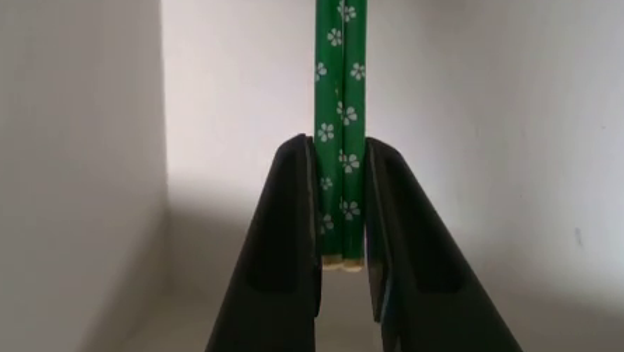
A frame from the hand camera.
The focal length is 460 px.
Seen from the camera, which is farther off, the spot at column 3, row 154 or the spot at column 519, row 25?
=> spot at column 519, row 25
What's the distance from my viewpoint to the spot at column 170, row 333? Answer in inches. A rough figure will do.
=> 11
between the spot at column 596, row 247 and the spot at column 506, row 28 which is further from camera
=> spot at column 596, row 247
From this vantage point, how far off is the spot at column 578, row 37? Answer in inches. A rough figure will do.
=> 7
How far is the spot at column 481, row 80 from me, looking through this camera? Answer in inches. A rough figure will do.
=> 8
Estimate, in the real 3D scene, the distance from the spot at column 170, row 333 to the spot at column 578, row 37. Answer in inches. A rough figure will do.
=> 10
